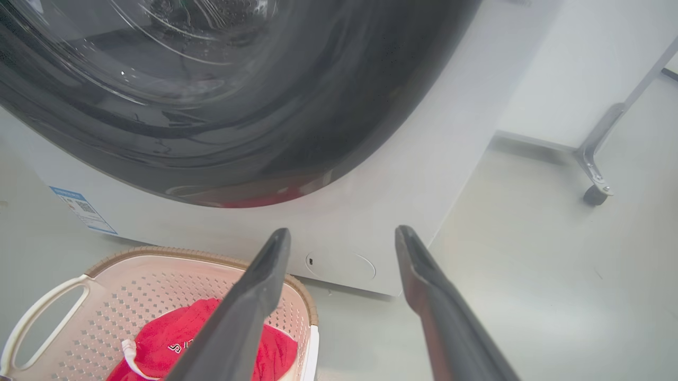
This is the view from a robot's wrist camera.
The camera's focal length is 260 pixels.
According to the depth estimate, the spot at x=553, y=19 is 149 millimeters from the camera.
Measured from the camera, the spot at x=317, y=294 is 456 millimeters away.
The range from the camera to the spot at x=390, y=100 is 158 millimeters.
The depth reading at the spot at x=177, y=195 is 299 millimeters.
